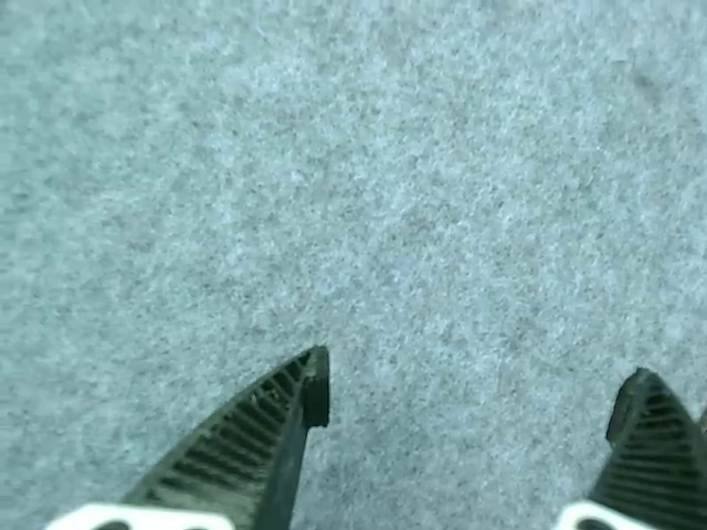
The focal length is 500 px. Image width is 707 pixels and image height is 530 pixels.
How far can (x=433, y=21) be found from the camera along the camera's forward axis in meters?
0.183

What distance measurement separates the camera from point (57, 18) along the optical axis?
0.151 meters

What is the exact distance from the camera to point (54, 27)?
151mm

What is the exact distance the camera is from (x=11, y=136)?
14.5 centimetres

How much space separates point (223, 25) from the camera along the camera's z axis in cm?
16.4

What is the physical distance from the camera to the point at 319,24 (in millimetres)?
172

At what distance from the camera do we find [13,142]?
0.472ft
